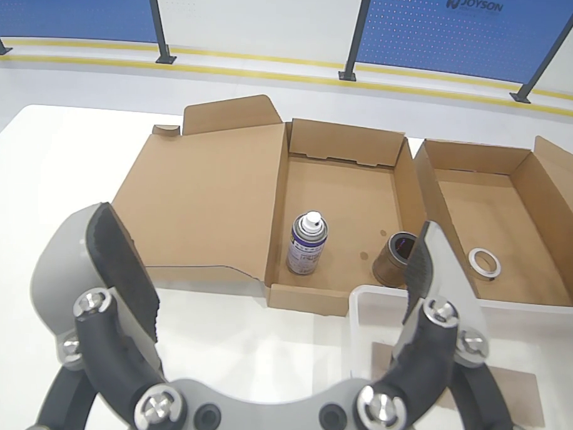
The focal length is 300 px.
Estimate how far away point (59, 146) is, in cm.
56.2
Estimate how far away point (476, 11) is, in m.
1.98
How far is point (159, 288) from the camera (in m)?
0.40
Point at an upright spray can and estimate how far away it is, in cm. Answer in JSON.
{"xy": [307, 243], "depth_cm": 35.7}
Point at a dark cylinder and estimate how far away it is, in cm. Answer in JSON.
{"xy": [393, 259], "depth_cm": 38.0}
